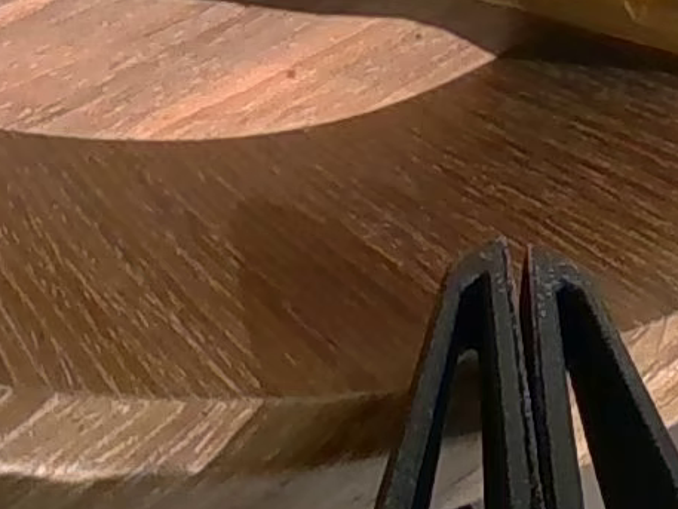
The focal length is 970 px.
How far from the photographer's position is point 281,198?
174 millimetres

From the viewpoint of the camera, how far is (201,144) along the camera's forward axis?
0.195 metres

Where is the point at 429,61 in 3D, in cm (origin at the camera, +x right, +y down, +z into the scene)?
(2.0, -4.3, 21.8)

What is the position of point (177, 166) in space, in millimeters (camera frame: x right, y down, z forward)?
(-29, -16, 183)

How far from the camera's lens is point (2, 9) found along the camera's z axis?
0.173 metres

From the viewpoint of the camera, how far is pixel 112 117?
188 millimetres

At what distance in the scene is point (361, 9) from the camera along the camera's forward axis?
205 mm

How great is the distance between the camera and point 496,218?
16.9 cm

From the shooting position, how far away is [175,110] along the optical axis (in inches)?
7.62

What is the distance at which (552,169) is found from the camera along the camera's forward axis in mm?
185

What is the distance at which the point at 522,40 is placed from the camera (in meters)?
0.228

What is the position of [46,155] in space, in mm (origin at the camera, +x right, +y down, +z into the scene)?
(-50, -17, 173)
